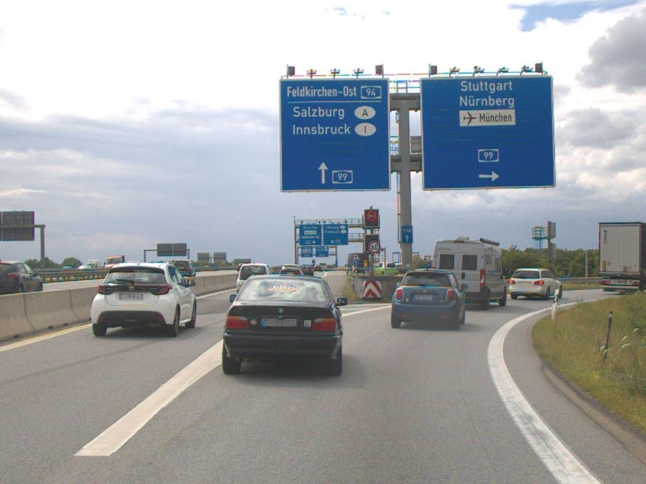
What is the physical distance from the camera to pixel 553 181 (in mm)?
48880

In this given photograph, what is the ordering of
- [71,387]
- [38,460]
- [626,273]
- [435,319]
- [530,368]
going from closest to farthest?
[38,460], [71,387], [530,368], [435,319], [626,273]

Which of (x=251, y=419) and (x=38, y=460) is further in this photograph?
(x=251, y=419)

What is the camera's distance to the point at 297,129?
160 feet

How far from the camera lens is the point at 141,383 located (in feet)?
39.2

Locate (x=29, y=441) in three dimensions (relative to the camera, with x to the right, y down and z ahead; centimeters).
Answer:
(-252, 164, 803)

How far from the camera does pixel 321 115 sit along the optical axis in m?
48.8

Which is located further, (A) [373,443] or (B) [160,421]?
(B) [160,421]

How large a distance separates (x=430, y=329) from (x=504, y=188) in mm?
27385

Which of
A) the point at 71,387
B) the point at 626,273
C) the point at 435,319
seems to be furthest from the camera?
the point at 626,273

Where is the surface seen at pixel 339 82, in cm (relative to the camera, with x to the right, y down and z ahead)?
(86, -797, 4885)

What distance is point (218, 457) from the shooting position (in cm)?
737

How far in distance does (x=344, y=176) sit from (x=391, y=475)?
4209 cm

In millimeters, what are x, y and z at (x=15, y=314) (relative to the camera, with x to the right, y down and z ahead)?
(-6275, 1417, 19117)

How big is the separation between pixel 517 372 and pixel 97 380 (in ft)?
19.4

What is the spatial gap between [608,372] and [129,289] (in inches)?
371

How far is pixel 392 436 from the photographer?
27.4 ft

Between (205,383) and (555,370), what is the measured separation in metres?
5.34

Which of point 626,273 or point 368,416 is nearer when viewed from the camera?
point 368,416

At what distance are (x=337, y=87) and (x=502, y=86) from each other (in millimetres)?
8691

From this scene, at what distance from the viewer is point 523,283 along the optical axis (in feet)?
147

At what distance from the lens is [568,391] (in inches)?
451

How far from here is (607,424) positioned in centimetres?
898
